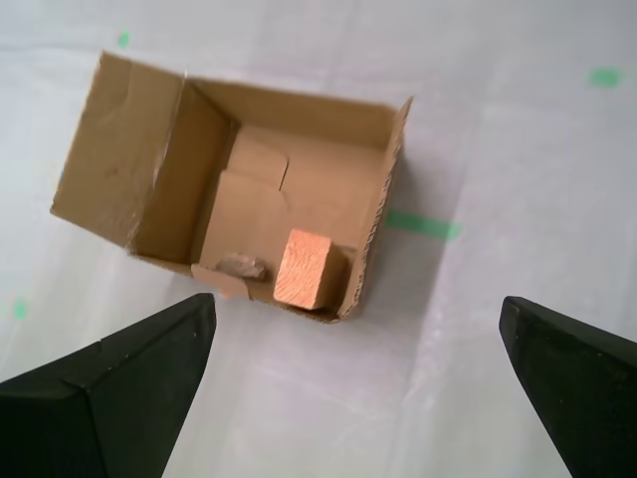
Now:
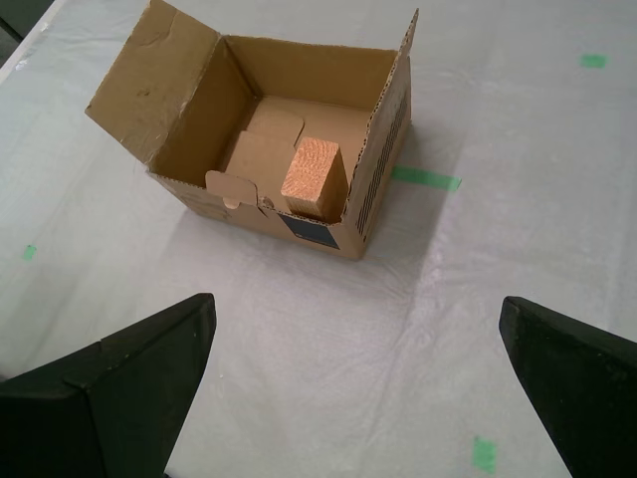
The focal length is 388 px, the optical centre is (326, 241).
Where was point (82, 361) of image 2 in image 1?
on the gripper
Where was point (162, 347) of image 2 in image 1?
on the gripper
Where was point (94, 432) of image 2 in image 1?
on the gripper
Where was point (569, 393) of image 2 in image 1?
on the gripper
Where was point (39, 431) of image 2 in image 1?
on the gripper
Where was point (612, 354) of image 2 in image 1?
on the gripper
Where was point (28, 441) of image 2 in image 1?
on the gripper
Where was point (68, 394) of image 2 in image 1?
on the gripper
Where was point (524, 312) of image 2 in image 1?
on the gripper
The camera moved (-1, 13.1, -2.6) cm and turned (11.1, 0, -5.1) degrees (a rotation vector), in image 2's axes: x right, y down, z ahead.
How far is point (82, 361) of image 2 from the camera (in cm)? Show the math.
In image 1: it moves with the camera, so can't triangulate
Depth by eye ≈ 6.6 cm
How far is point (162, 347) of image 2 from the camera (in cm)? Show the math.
In image 1: it moves with the camera, so can't triangulate
Depth by eye ≈ 7.8 cm
